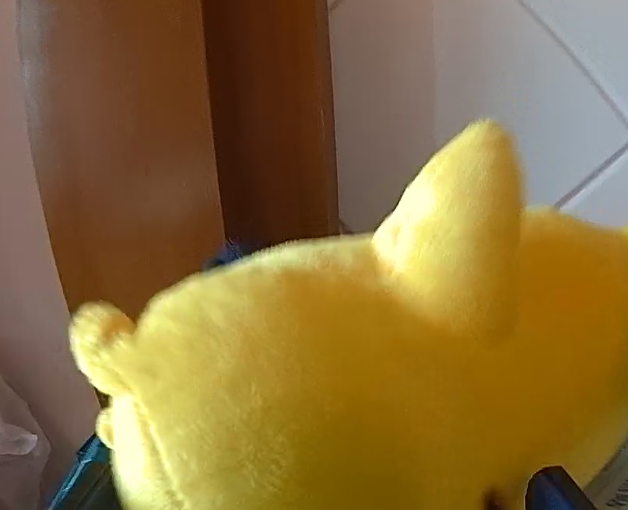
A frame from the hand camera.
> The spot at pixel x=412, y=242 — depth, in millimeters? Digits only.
119
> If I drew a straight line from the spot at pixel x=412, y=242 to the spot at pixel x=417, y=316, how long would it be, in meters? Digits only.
0.020
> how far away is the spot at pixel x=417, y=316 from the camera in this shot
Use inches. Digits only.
4.4
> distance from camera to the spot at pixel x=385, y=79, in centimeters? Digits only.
61.5
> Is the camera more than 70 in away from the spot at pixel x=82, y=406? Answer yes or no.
No
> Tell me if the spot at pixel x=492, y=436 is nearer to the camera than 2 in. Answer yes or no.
No
